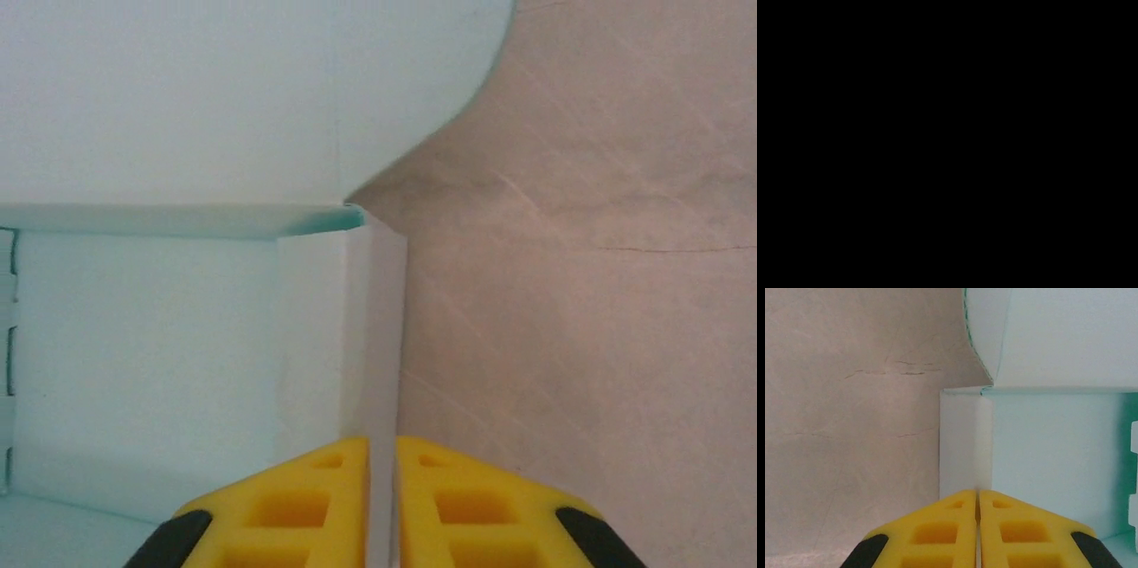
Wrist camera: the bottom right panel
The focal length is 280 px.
Verify: TCP axis passes within 2.5 cm of the paper box @ (1056, 463).
A: Yes
B: No
Answer: B
Distance the end effector must still advance to draw even with the paper box @ (1056, 463)?
A: 7.7 cm
B: 3.4 cm
C: 5.1 cm
D: 2.2 cm
Answer: C
